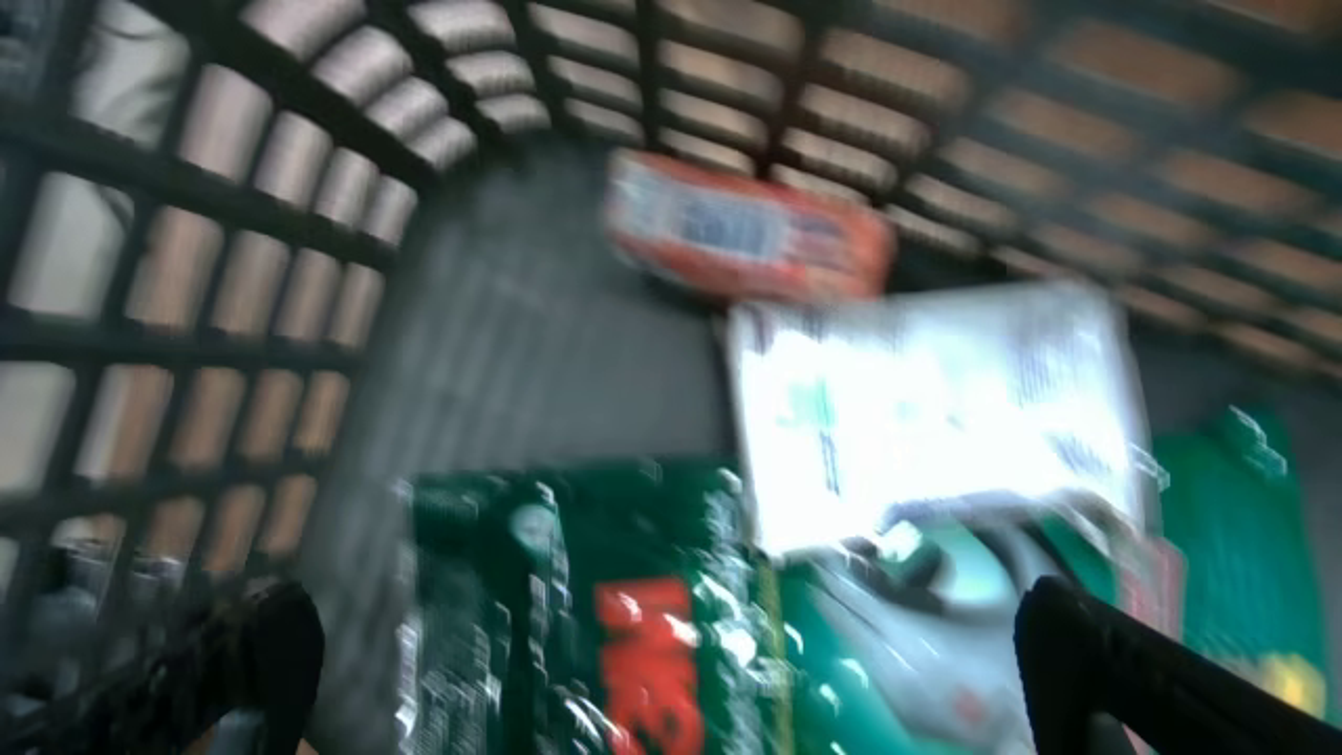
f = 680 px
What width must the gripper clear to close on the orange-and-white packet (mm)?
Answer:
35 millimetres.
What's the biggest dimension of the orange-and-white packet (mm)?
Answer:
76 millimetres.
depth of the orange-and-white packet
(Unit: mm)
Answer:
179 millimetres.
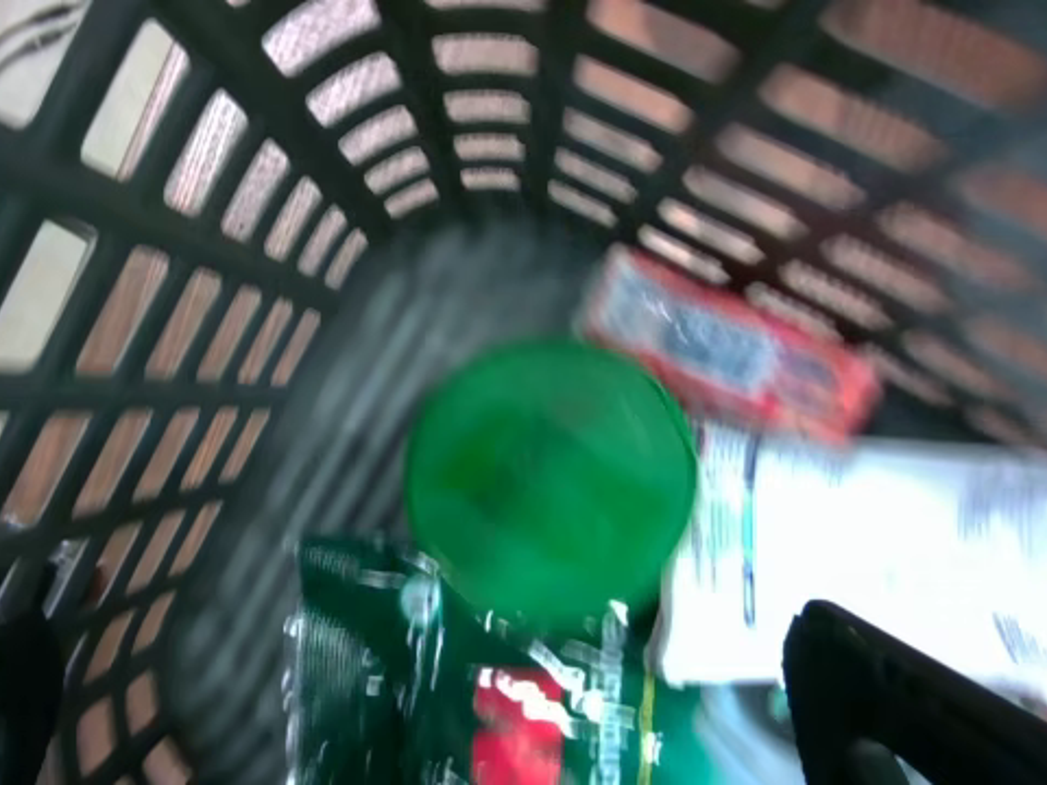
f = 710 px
What width must the gripper clear to close on the green lid at pixel x=548, y=450 (mm)?
Answer:
62 millimetres.
depth of the green lid at pixel x=548, y=450
(Unit: mm)
Answer:
157 millimetres.
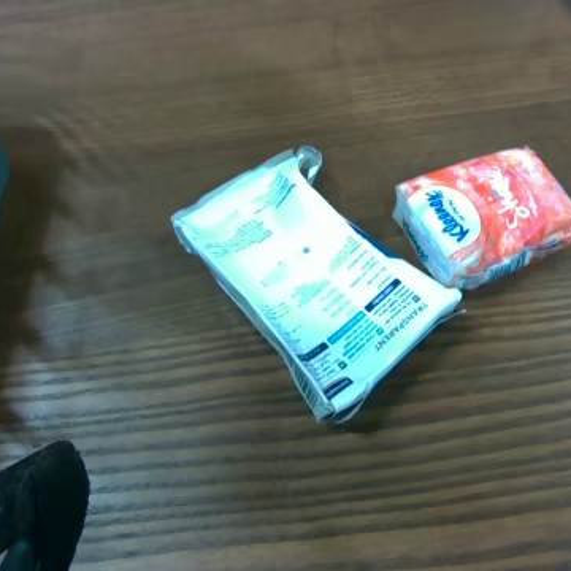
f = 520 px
depth of the orange-and-white packet
(Unit: mm)
Answer:
228 millimetres.
